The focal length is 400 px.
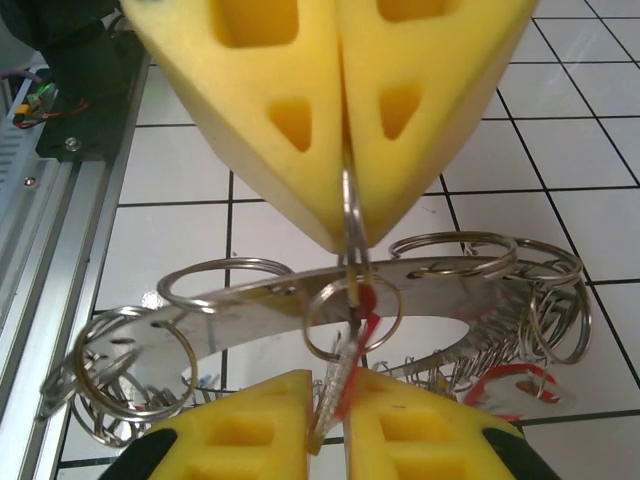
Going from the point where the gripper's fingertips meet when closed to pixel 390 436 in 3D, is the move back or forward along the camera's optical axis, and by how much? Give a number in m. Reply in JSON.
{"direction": "back", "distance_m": 0.022}

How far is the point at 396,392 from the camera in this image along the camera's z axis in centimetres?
7.6

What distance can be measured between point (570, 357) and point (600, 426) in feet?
0.154

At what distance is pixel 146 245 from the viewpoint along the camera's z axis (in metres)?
0.325

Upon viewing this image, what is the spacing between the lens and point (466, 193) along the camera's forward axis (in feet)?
1.222

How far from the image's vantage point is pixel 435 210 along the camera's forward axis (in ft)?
1.181

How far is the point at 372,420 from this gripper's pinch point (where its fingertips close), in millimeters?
28

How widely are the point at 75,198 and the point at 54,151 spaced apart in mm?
56

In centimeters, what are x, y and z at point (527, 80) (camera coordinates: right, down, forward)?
(24.9, -19.6, 46.9)

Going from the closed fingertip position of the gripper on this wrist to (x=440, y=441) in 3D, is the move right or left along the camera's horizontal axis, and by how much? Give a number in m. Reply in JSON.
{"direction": "right", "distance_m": 0.017}

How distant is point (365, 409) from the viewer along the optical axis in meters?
0.070

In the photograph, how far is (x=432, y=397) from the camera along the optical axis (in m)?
0.073

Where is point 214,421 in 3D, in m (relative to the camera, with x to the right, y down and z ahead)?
(-0.018, 0.031, 0.068)

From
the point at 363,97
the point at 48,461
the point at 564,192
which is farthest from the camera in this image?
the point at 564,192

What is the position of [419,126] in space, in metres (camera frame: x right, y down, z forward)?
(0.012, -0.014, 0.046)

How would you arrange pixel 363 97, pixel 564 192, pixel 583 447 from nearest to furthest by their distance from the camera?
pixel 363 97 < pixel 583 447 < pixel 564 192

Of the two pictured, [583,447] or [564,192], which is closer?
[583,447]

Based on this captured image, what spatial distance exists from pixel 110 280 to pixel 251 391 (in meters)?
0.274

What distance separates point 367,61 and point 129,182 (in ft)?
1.187

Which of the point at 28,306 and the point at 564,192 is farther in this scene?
the point at 564,192

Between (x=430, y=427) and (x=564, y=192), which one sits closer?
(x=430, y=427)

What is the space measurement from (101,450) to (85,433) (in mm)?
16

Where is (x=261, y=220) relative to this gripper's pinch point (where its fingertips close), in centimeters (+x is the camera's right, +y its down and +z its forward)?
(-5.3, -5.5, 25.1)

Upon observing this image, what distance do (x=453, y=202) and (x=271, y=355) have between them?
215 mm

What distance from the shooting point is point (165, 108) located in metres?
0.411

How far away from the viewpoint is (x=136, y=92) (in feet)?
1.381

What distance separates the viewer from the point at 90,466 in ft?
0.795
